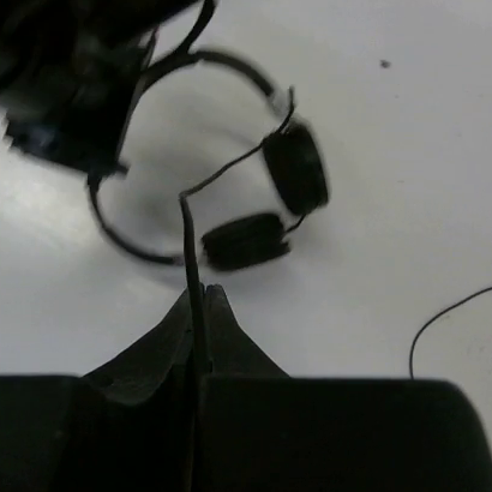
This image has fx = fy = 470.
is the padded earcup at (291, 153) over 90 mm wide -> no
The length of the padded earcup at (291, 153) is what? (Unit: mm) Number only. -> 64
At what distance from the camera does the headphones appear? (Unit: mm) Number only. -> 383
Please report the distance between the lens and the padded earcup at (291, 153). (Unit: mm) Number only. -> 344
